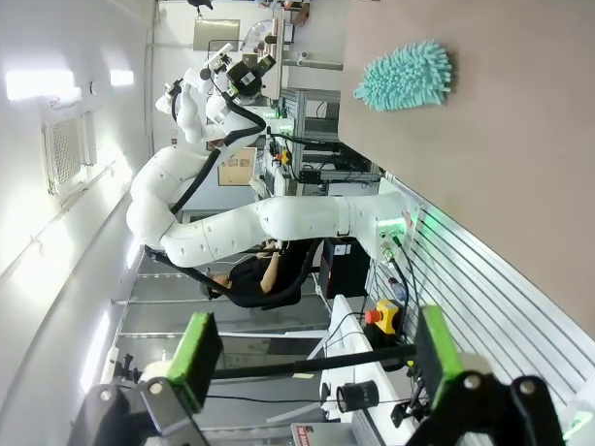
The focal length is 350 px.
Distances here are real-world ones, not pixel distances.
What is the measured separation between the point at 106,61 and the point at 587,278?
17.536 feet

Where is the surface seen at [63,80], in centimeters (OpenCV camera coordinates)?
(-242.4, -147.7, 283.5)

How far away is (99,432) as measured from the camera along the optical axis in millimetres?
79

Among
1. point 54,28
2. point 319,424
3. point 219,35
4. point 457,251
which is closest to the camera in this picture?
point 457,251

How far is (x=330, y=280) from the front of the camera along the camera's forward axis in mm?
2478

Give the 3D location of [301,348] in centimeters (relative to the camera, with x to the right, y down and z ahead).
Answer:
(1.1, 39.4, 104.7)

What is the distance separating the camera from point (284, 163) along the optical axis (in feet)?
8.513

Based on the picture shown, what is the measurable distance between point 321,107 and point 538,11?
2.940 metres

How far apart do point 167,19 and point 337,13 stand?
4325 millimetres

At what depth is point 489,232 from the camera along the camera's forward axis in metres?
0.432

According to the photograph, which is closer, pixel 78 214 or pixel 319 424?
pixel 319 424

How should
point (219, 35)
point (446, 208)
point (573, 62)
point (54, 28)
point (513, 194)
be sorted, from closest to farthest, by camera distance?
point (573, 62) < point (513, 194) < point (446, 208) < point (54, 28) < point (219, 35)

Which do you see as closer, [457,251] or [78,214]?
[457,251]

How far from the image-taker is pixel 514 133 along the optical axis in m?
0.373

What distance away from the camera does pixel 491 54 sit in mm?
392

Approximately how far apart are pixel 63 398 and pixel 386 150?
11.570ft

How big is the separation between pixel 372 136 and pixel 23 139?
9.528 feet

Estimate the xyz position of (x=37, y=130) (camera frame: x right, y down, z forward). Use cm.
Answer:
(-233.6, -83.8, 244.4)

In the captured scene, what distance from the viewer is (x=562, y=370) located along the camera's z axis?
0.403 meters

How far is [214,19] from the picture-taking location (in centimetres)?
605.7

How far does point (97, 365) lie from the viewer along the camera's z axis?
10.761 feet

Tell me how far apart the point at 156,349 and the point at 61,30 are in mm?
3950

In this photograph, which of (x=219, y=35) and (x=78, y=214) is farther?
(x=219, y=35)
